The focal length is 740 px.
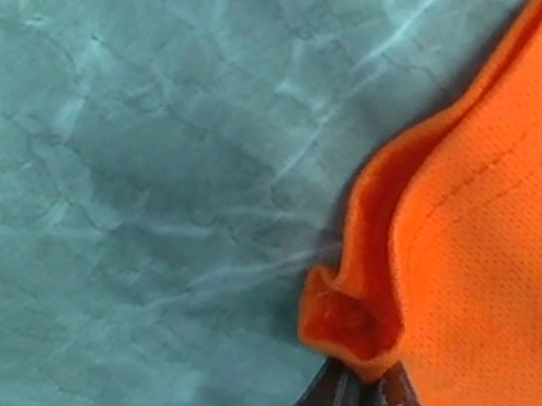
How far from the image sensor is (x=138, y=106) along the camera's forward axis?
0.119 meters

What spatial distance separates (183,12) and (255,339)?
63 millimetres

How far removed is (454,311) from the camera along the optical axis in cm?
15.0

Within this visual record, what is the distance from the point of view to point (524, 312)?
0.152 meters

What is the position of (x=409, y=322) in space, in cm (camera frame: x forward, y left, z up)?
(14.6, -2.8, -2.4)

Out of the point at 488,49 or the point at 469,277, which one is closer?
the point at 488,49

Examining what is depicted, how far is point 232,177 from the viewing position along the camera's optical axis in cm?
12.8

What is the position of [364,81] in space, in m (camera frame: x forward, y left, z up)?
(0.125, -0.016, 0.020)

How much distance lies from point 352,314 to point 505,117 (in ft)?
0.157

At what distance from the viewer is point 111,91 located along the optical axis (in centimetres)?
11.7

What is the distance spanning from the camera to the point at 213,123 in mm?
123

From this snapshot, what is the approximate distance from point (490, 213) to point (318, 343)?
42mm

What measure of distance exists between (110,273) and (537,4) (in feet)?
0.285

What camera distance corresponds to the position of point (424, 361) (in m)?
0.153

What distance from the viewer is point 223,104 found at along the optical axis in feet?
0.400

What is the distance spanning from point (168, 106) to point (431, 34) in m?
0.045

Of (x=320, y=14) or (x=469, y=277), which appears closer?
(x=320, y=14)

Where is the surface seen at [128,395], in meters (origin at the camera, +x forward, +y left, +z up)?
(0.145, 0.027, -0.037)

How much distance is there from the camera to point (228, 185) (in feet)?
0.422
